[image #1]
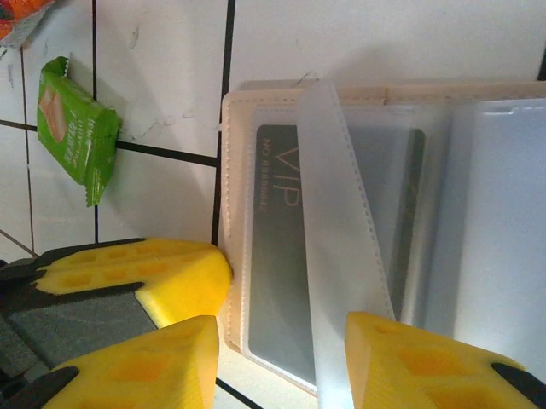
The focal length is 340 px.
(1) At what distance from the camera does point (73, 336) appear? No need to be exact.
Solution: 0.10 m
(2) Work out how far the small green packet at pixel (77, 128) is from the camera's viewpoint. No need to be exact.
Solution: 0.17 m
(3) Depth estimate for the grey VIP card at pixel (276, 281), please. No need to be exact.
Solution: 0.12 m
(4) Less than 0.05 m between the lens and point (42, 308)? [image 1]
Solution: no
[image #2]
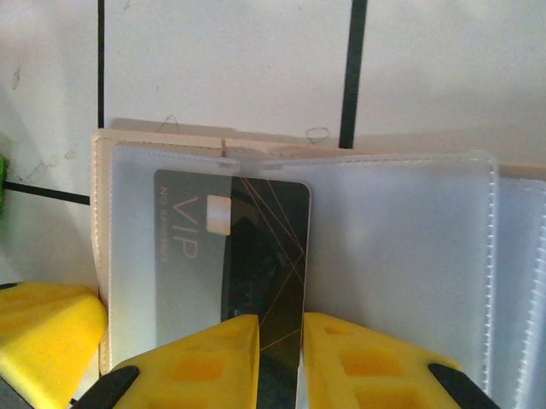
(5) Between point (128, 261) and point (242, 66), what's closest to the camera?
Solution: point (242, 66)
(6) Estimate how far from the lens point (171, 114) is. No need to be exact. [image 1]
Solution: 0.15 m
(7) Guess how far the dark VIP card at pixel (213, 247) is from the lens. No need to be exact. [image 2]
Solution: 0.10 m
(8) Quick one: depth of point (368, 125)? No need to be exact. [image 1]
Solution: 0.09 m
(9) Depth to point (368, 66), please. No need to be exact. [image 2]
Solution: 0.08 m
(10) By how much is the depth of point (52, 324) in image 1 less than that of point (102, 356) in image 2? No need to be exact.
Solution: 0.05 m
